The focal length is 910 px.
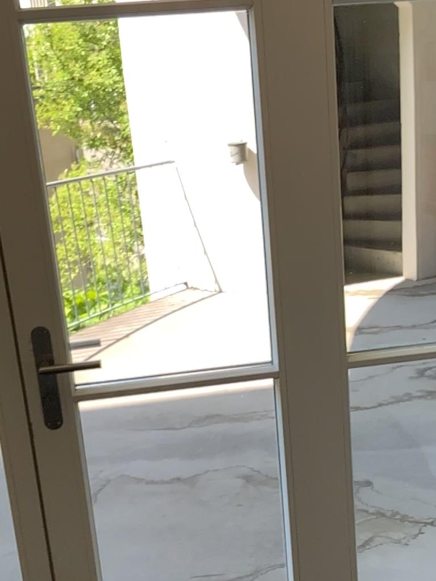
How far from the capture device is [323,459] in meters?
2.09

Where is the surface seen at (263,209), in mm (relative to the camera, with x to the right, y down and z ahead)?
(99, -174, 1970)

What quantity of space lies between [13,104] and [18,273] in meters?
0.34

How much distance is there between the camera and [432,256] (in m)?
3.57

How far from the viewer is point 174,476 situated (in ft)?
12.2

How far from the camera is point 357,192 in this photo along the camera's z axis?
160 inches

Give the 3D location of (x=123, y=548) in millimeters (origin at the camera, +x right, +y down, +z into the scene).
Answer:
(-328, 898, 3121)

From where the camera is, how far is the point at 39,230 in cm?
195

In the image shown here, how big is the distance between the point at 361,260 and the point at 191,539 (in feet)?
5.35

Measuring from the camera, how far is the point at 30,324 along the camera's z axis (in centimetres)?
196

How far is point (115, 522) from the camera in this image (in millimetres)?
3329

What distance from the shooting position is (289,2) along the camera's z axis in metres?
1.87

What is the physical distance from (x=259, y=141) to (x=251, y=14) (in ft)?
0.83

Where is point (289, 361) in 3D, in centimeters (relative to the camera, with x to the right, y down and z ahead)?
(16, 16, 203)

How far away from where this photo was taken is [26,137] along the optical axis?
1.93m
